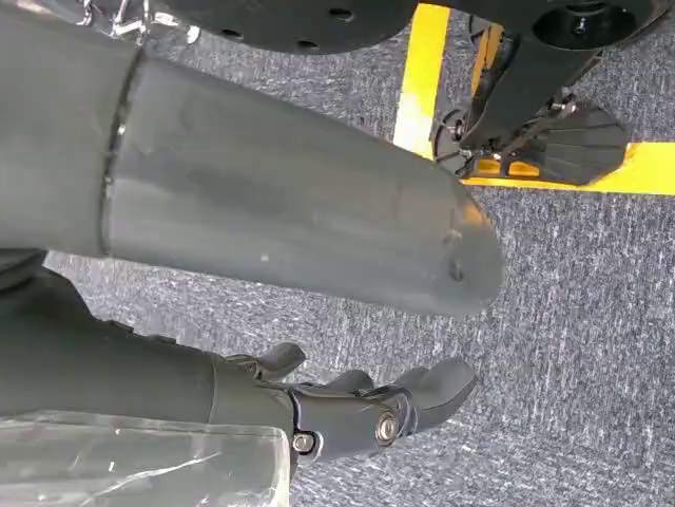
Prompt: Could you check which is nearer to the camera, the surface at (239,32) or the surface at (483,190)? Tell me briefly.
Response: Should be the surface at (239,32).

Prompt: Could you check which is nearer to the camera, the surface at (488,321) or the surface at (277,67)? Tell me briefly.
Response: Should be the surface at (488,321).

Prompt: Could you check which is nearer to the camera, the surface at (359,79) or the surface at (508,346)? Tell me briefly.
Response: Should be the surface at (508,346).

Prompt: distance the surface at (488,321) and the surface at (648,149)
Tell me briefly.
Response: Looks like 27.6 cm.

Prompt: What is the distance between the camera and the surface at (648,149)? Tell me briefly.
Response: Estimated at 50.9 cm.

